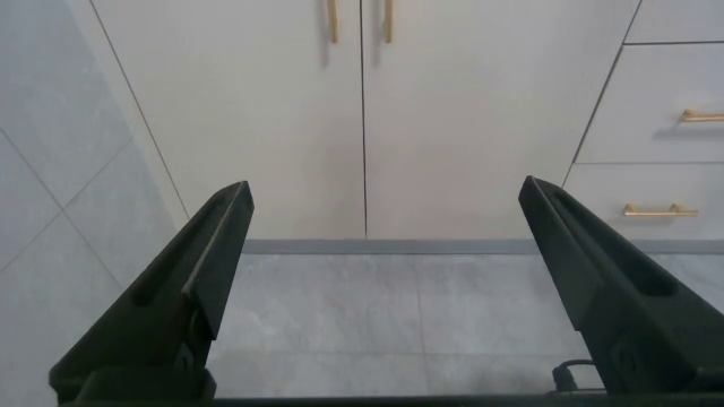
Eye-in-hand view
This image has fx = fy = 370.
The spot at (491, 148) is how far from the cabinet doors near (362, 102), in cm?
26 centimeters.

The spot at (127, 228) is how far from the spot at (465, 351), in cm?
73 centimeters.

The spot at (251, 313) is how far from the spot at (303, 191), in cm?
34 centimeters.

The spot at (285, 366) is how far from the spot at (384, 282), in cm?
31 centimeters.

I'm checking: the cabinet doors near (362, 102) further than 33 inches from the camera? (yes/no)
No.

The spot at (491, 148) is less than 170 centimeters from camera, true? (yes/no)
Yes.

